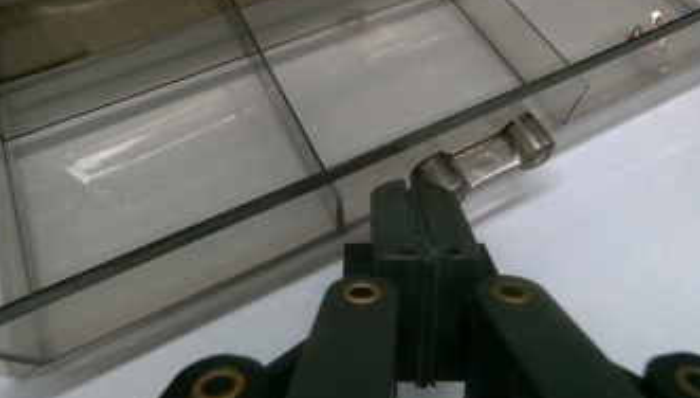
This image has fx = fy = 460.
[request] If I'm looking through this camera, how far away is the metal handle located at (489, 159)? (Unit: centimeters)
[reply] 9.6 cm.
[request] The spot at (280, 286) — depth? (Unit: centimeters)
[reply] That's 10.4 cm.
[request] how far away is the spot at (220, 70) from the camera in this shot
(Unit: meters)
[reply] 0.147 m from the camera.
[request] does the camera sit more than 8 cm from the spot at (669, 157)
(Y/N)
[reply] Y
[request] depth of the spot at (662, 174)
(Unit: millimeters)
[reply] Roughly 127 mm from the viewpoint.
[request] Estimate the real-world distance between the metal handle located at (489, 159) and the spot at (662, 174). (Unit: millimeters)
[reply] About 67 mm.
